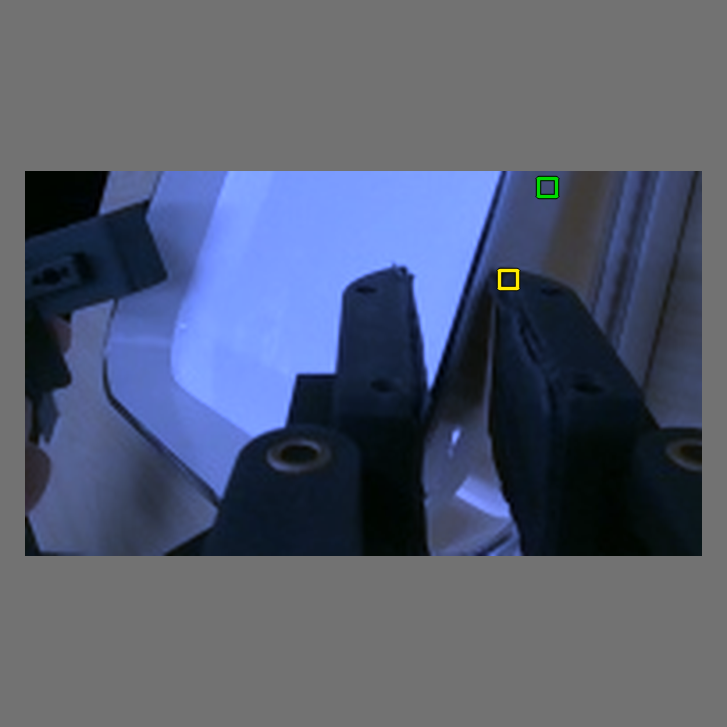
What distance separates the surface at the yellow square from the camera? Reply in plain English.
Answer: The z-distance from the camera to the surface at the yellow square is 9.4 cm.
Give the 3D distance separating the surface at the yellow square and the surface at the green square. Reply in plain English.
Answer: The surface at the green square lies at a distance from the surface at the yellow square of about 1.4 cm.
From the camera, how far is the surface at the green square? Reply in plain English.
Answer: From where the picture was taken, the surface at the green square is about 9.7 cm away.
